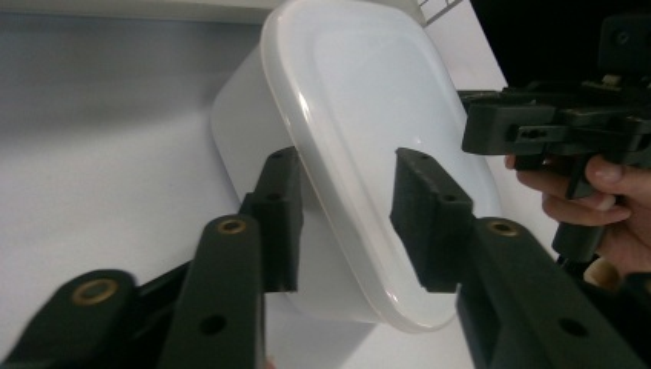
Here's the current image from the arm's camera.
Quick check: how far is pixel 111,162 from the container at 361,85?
The direct distance between pixel 111,162 and the container at 361,85 works out to 94 mm.
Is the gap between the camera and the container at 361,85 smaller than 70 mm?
No.
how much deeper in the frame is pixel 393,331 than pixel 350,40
The depth of pixel 393,331 exceeds that of pixel 350,40 by 62 mm.
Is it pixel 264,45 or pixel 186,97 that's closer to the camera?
Comparing pixel 264,45 with pixel 186,97, the nearer to the camera is pixel 264,45.
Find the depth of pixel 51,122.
As far as I can tell, pixel 51,122 is 109 mm from the camera.
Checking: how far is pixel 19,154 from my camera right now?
Measured from the camera, pixel 19,154 is 101 mm away.
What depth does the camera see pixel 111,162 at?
In this image, the depth of pixel 111,162 is roughly 117 mm.
